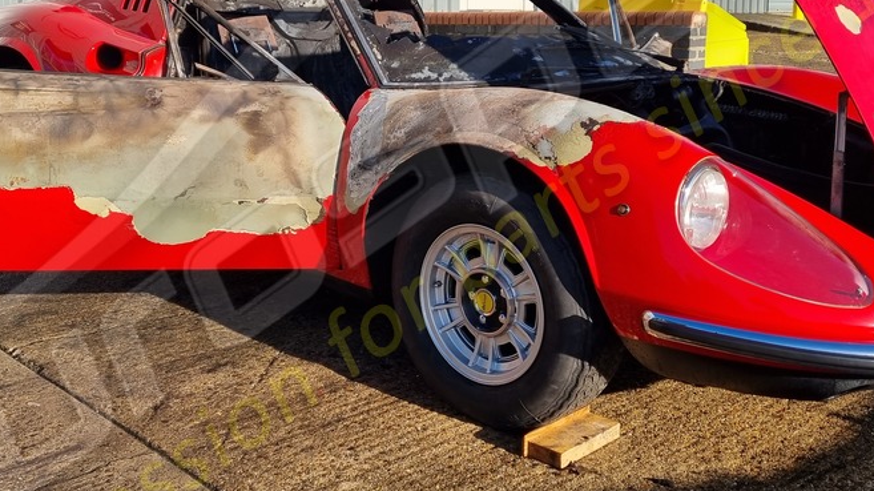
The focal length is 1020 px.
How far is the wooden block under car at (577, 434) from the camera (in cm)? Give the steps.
Edges: (529, 458), (614, 420)
Physical size ≈ 23.1 cm
Size in the image = √((614 − 529)² + (458 − 420)²) = 93 px
Depth = focal length × physical size / size in the image = 1020 × 23.1 / 93 = 253.4 cm
